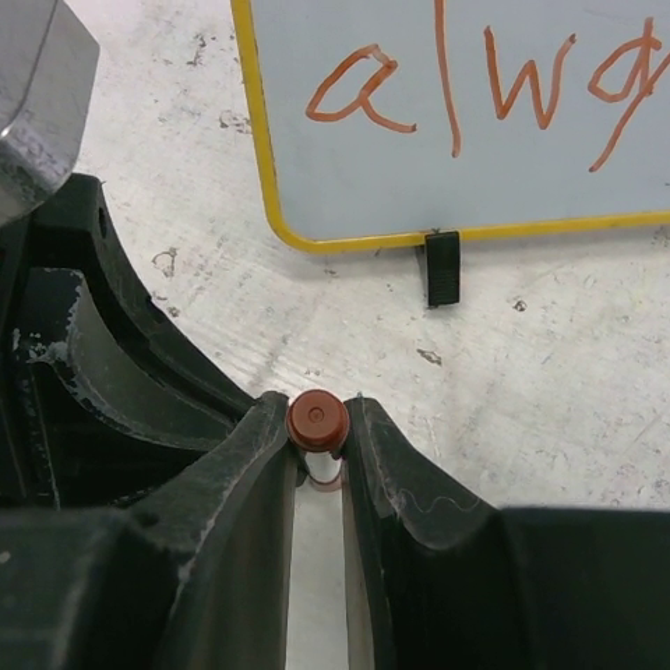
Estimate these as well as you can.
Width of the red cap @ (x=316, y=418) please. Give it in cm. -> roughly 1.1 centimetres
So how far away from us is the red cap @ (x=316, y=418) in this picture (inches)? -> roughly 4.2 inches
